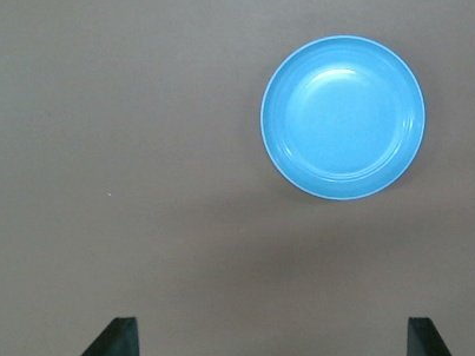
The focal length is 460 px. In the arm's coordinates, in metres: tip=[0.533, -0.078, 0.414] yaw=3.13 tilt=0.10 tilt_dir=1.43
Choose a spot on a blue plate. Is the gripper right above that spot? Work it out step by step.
Blue plate: at (342, 114)
Where the gripper would land: (298, 142)
Offset right in the image ≈ 0.055 m
Offset up in the image ≈ 0.033 m
Image right, in the arm's axes = (cos(yaw), sin(yaw)) = (cos(3.13), sin(3.13)) = (-1.000, 0.012)
Image up, in the arm's axes = (-sin(yaw), cos(yaw)) = (-0.012, -1.000)
Move = offset right × image right + offset up × image up = 0.055 × (-1.000, 0.012) + 0.033 × (-0.012, -1.000) = (-0.055, -0.032) m
Target = tip + move = (0.533, -0.078) + (-0.055, -0.032) = (0.478, -0.110) m
Length of the move = √((-0.055)² + (-0.032)²) = 0.064 m
Lined up (within 0.02 m)? 0.064 ≥ 0.02, so no
